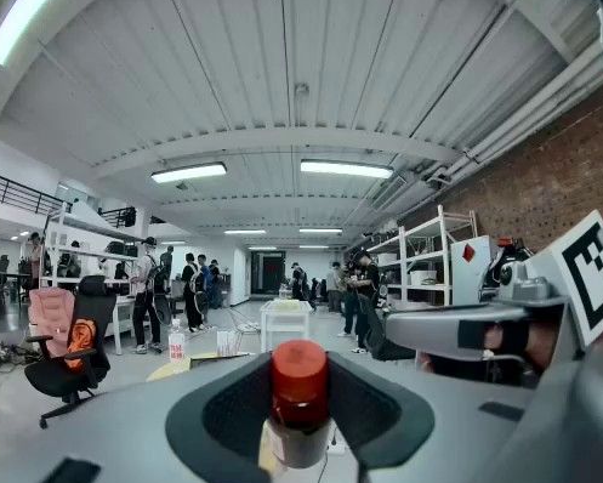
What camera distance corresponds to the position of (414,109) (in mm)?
1683

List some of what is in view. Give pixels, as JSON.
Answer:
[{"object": "bottle", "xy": [300, 402]}]

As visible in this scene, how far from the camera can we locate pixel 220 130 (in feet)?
6.722

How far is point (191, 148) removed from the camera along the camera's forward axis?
2.065 metres

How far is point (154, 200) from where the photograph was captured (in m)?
3.648

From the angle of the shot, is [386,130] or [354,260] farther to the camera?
[354,260]

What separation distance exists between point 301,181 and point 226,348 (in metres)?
3.115

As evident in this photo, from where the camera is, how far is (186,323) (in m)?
3.574

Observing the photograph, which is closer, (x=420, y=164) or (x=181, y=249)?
(x=420, y=164)

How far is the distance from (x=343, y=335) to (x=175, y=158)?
14.121 ft

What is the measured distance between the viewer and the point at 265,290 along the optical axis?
5.272m

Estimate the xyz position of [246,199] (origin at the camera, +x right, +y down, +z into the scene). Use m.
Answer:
(-1.218, -0.957, 4.023)

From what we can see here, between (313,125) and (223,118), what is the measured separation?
1051 mm

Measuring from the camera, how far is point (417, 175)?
8.804ft

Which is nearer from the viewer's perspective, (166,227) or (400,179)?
(400,179)

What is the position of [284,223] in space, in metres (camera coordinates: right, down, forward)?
(-0.496, -0.521, 5.366)

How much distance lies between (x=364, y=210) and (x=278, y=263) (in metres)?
2.869

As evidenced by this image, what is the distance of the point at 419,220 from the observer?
3398 mm
